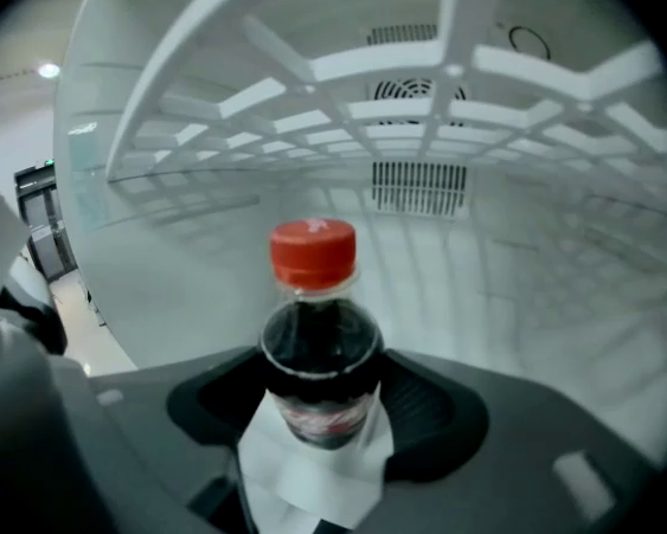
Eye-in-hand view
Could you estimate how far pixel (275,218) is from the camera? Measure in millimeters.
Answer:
approximately 221 millimeters
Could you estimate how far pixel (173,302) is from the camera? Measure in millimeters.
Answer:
approximately 122 millimeters
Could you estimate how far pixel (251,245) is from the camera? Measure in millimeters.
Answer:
approximately 196 millimeters
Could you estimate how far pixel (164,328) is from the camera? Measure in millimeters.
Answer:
approximately 115 millimeters
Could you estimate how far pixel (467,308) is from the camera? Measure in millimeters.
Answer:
approximately 182 millimeters
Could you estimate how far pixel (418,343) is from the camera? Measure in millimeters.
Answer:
approximately 222 millimeters
